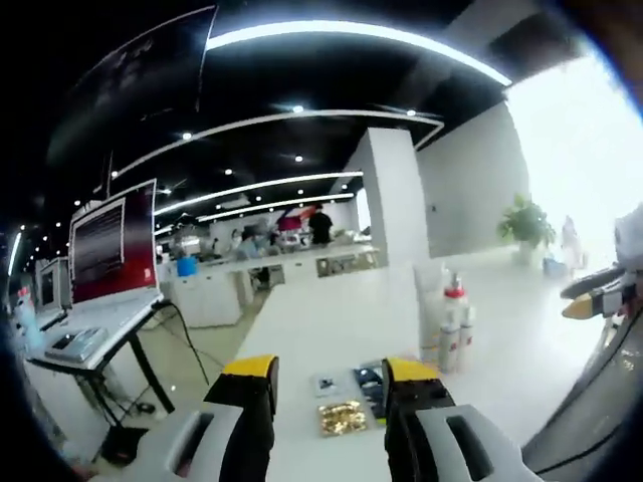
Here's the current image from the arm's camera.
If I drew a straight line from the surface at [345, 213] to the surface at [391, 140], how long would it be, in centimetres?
About 231.9 centimetres
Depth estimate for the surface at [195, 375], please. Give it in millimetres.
About 1388 millimetres
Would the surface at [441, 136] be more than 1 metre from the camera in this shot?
Yes
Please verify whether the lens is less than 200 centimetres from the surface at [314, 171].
No
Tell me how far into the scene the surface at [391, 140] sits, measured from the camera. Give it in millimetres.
About 2631 millimetres
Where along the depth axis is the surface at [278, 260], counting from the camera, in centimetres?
About 269.9 centimetres
